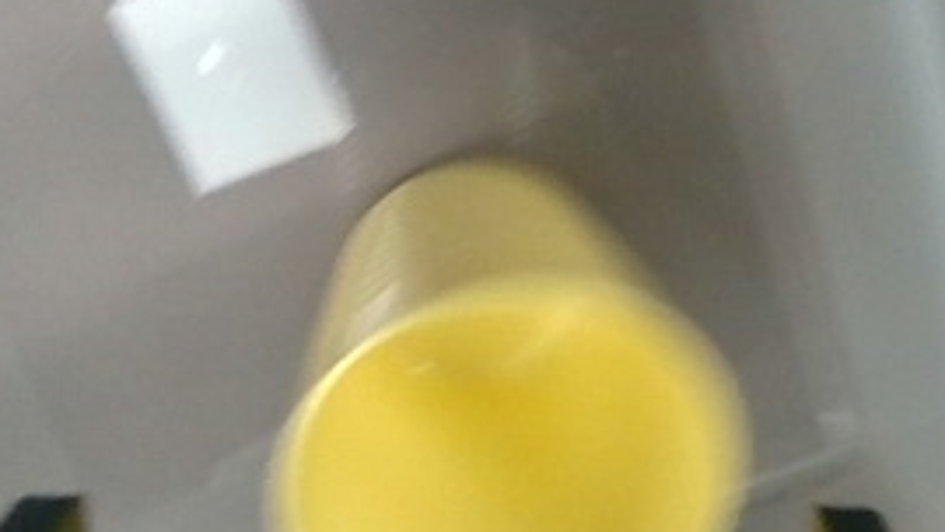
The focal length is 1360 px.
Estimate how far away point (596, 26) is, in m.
0.292
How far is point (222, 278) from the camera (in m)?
0.300
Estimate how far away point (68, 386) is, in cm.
30.4
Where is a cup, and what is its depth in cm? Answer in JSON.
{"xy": [509, 467], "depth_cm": 27.9}
